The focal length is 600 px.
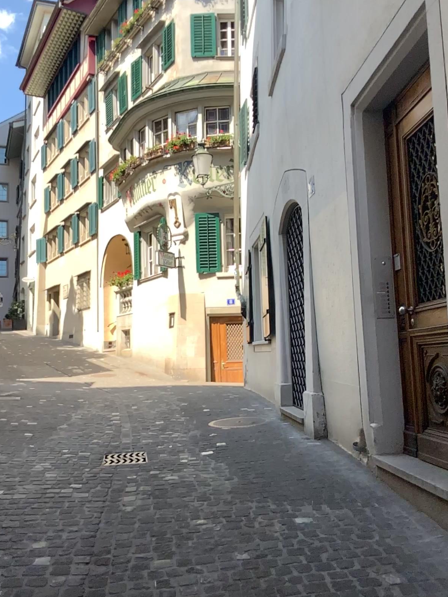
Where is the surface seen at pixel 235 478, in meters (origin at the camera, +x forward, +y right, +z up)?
(4.44, 0.09, -1.32)

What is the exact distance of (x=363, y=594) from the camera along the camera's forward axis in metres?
2.57

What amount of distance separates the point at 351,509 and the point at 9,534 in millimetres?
1978

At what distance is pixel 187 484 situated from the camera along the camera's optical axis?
14.3 feet

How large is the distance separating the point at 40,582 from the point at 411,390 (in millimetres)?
2630

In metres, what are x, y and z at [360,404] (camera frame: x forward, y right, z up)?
(4.66, 1.05, -0.82)

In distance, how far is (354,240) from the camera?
4.61 m

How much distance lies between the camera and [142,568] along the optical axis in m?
2.92

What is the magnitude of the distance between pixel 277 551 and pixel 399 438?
170 centimetres

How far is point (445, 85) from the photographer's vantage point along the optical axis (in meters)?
3.05

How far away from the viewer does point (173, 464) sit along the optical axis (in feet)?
16.1

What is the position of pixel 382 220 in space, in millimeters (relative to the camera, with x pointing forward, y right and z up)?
(4571, 1198, 586)

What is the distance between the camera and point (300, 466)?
4.64m

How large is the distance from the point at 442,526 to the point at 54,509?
230 centimetres

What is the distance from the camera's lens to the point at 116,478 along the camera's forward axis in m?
4.50

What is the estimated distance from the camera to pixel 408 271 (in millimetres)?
4169
